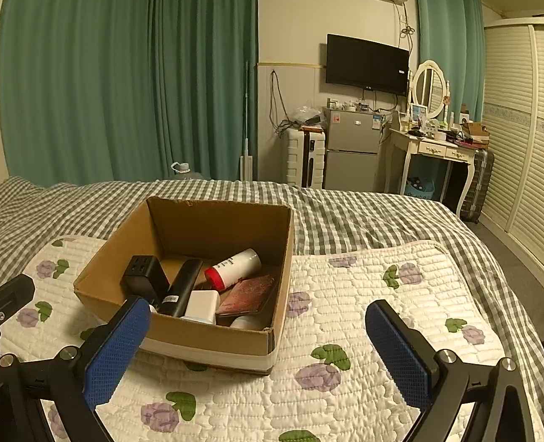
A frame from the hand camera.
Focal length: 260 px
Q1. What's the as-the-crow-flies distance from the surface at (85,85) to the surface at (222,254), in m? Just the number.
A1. 1.453

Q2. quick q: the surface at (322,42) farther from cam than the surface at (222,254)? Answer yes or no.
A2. Yes

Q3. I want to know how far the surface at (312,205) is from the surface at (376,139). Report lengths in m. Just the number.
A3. 1.521

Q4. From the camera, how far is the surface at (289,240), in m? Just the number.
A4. 0.291

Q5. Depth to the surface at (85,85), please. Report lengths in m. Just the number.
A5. 1.052

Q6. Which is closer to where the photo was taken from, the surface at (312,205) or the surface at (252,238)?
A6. surface at (252,238)

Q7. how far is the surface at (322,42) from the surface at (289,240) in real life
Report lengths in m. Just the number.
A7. 2.119

